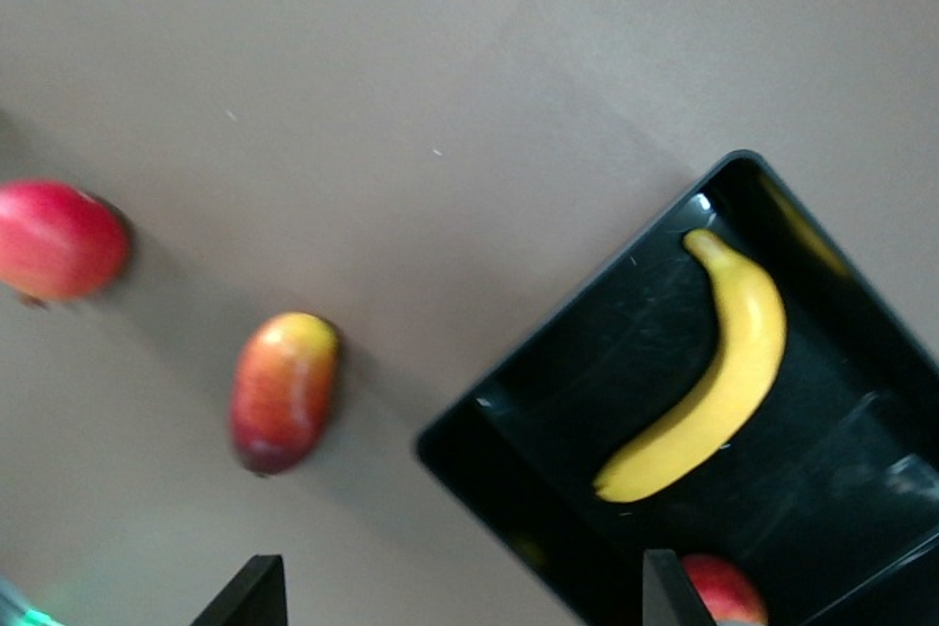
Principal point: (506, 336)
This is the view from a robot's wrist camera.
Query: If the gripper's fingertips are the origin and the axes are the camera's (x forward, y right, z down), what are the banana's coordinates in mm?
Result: (242, 146, -37)
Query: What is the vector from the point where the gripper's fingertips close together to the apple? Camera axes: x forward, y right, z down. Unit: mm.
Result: (237, 156, 106)
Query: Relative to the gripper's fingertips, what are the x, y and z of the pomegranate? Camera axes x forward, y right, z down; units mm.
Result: (224, -277, -125)
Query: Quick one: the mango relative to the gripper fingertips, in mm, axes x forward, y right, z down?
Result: (243, -138, -25)
